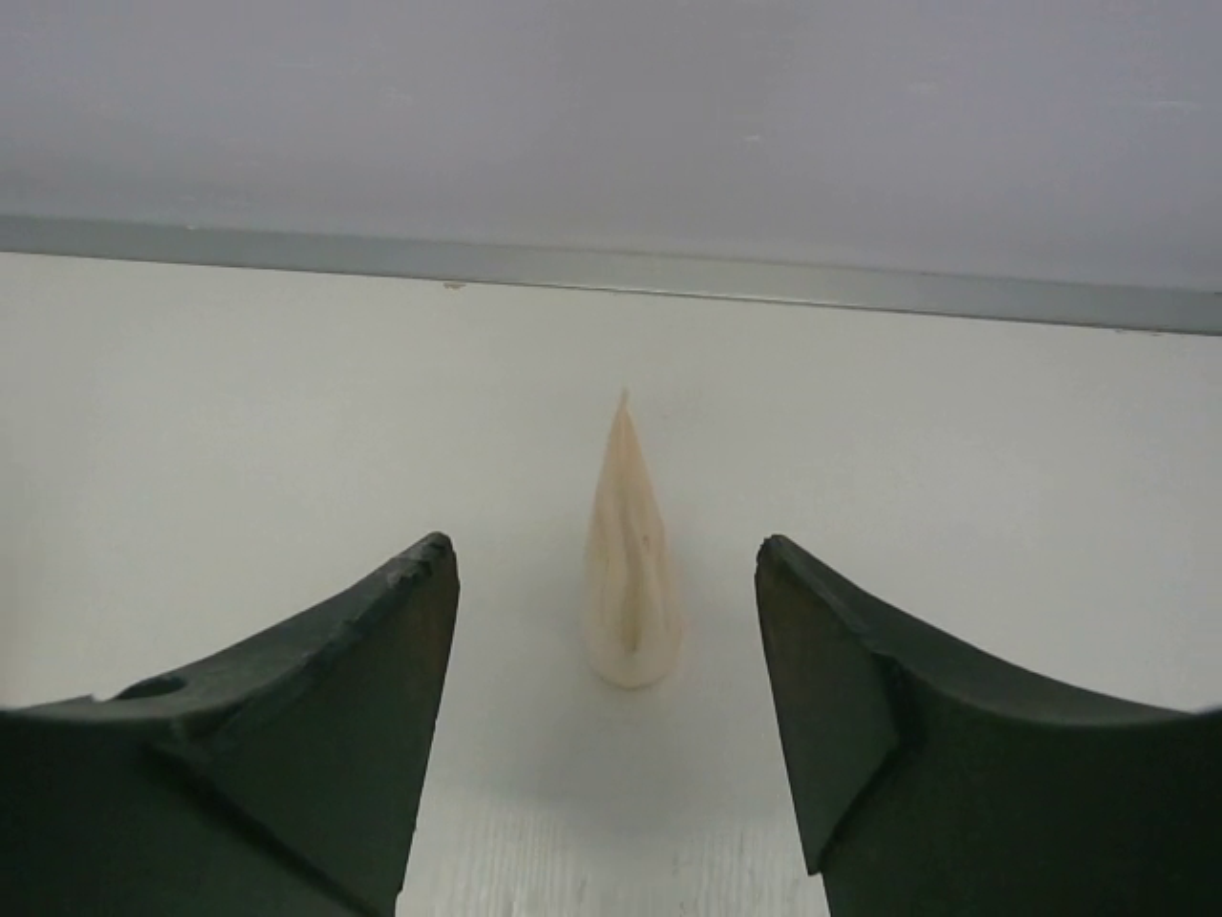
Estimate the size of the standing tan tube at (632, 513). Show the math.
True span: about 10.7 cm
Endpoints: (632, 417), (632, 688)
Apparent span = 688 - 417 = 271 px
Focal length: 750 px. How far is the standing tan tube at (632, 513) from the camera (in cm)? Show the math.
Depth = focal length * true span / apparent span = 750 * 10.7 / 271 = 29.6 cm
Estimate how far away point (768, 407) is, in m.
0.308
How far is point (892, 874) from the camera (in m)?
0.080
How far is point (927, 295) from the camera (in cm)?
34.0
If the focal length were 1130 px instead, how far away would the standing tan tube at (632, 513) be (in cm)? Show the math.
Depth = focal length * true span / apparent span = 1130 * 10.7 / 271 = 44.6 cm
